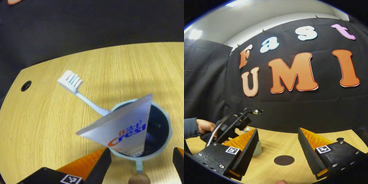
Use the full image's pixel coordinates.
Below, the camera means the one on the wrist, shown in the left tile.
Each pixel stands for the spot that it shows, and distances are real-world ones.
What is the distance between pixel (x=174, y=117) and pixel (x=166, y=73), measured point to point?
A string stretched from pixel (x=174, y=117) to pixel (x=166, y=73) would measure 0.148m.
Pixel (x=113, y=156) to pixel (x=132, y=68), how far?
Going straight from pixel (x=113, y=156) to pixel (x=132, y=68) covers 0.266m.
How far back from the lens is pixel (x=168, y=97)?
Looking through the camera, pixel (x=168, y=97) is about 0.232m away.
